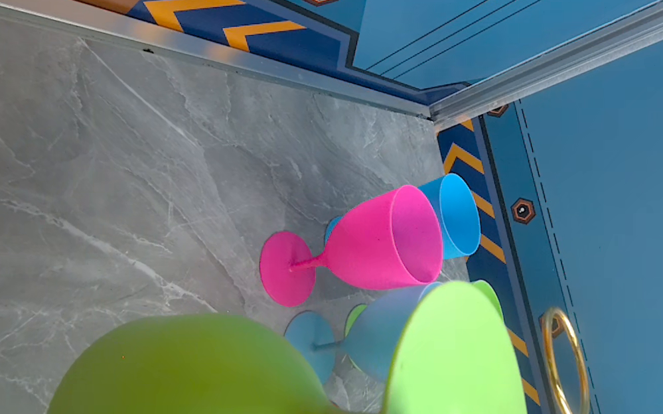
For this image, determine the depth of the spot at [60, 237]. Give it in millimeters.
Approximately 350 mm.
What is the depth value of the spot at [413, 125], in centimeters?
Approximately 76.4 cm.
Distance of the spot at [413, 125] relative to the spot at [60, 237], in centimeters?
Approximately 55.3 cm.
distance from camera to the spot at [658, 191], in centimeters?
Approximately 63.8 cm.
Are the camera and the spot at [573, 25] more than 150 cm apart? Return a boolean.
False
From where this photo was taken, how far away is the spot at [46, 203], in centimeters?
Approximately 34.9 cm.
